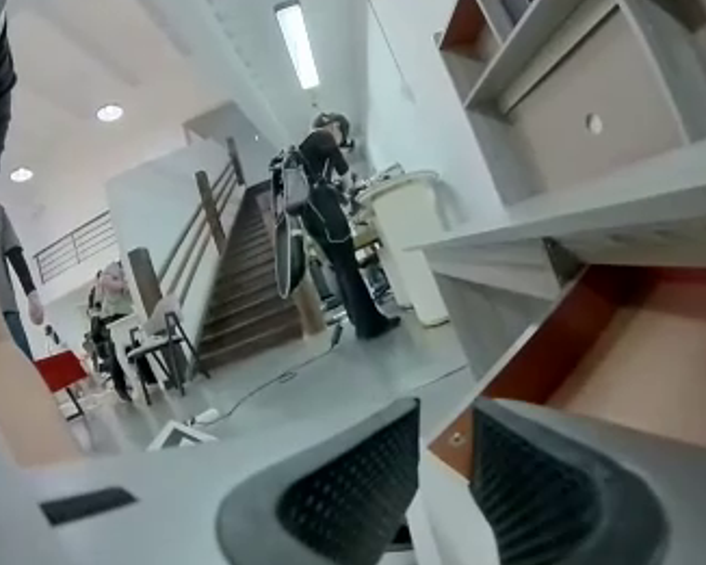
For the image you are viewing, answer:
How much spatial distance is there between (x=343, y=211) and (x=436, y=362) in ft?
3.039

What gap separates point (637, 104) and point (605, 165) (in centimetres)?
16.4

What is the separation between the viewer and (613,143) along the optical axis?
469mm

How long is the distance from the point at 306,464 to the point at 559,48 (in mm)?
776

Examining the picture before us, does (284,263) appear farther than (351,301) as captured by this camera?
No

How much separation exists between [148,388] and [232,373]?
1126mm

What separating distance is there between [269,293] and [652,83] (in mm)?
3470

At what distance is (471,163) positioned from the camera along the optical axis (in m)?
1.304

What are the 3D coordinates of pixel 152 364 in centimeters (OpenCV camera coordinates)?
(-179.9, 74.1, 284.1)

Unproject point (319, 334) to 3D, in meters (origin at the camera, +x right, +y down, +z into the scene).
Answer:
(-0.272, 0.414, 2.673)

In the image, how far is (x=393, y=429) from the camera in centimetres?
8.8

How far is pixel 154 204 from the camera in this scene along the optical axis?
3.511 m

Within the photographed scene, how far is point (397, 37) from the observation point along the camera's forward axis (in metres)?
1.560

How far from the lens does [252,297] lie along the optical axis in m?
3.556

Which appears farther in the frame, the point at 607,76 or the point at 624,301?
the point at 607,76

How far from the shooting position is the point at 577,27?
0.402 meters

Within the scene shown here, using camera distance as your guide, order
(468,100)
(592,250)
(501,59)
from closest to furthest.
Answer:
(592,250) → (501,59) → (468,100)

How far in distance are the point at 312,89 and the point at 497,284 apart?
12.169ft

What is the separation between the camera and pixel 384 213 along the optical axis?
5.123 ft

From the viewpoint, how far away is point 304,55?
2.378 m

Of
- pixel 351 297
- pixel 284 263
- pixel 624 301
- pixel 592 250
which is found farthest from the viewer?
pixel 351 297

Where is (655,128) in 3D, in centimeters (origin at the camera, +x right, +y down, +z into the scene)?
(49.8, -25.8, 35.9)

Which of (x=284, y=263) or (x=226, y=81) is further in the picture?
(x=226, y=81)
